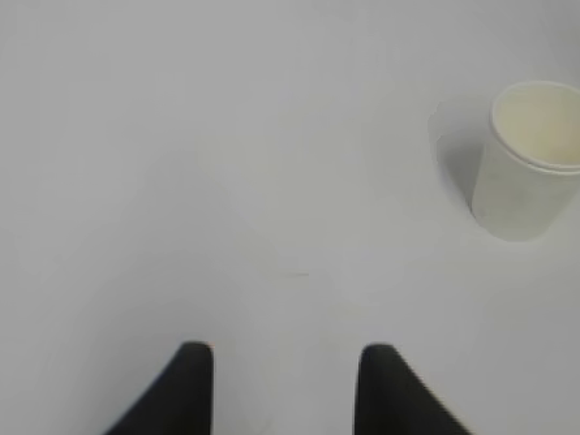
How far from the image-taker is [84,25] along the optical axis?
55.8cm

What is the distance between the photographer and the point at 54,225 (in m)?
0.427

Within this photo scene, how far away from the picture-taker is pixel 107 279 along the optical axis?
1.323 feet

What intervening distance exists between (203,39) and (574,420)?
39.8 cm

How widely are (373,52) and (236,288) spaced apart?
0.252 metres

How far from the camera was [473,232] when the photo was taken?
0.425m

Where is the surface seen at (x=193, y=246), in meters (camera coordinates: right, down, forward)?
(-0.063, 0.019, 0.419)

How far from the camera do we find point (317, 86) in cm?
51.3

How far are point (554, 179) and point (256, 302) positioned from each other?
0.184 meters

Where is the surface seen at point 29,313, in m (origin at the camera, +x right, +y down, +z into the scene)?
(-0.158, 0.058, 0.388)

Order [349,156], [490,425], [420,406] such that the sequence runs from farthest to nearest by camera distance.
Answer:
[349,156] > [490,425] > [420,406]

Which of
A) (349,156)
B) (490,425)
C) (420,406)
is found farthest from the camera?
(349,156)

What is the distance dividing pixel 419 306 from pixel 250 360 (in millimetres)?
107

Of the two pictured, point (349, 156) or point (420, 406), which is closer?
point (420, 406)

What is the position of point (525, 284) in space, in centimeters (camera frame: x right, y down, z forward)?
(14.6, 4.1, 40.2)

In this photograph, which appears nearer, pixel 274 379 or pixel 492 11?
pixel 274 379

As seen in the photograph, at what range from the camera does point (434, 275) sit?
40.6 centimetres

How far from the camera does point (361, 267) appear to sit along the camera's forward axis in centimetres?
40.9

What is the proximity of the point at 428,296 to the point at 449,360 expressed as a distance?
42 mm

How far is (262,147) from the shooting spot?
472 millimetres

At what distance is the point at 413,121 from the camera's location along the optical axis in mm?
488

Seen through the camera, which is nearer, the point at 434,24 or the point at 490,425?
the point at 490,425

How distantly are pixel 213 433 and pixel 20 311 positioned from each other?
14.2cm
